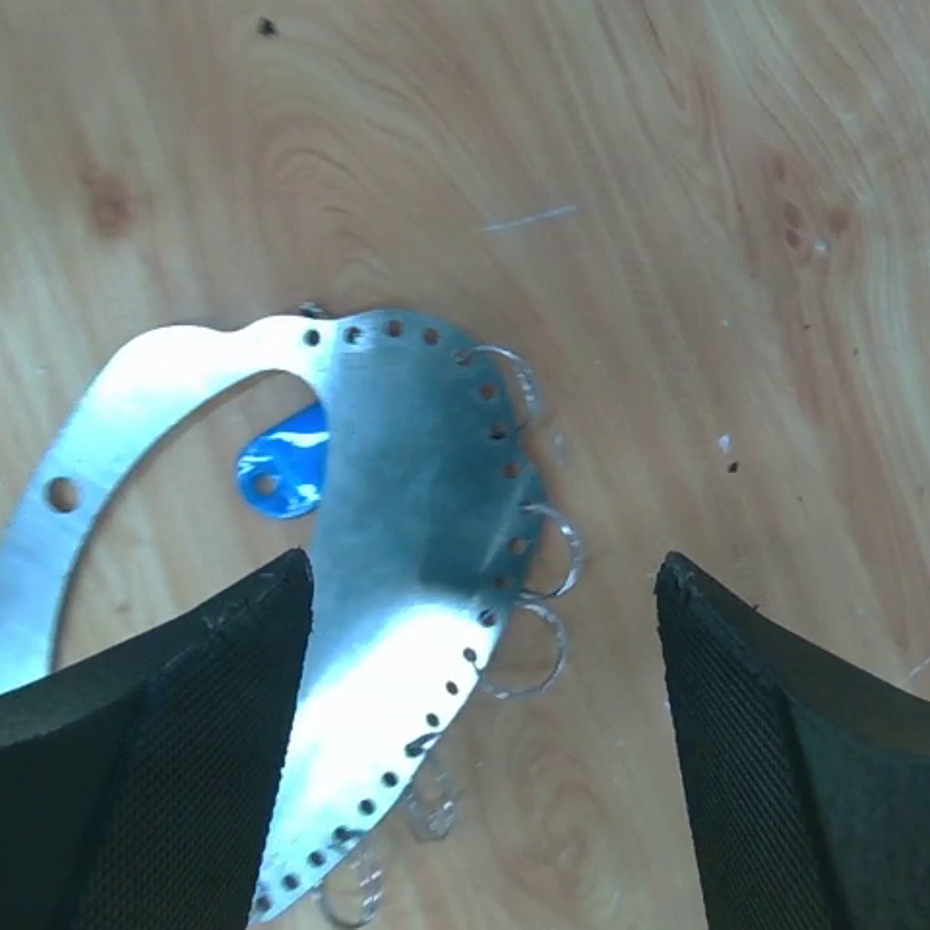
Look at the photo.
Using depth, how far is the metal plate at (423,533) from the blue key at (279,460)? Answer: 4.0 centimeters
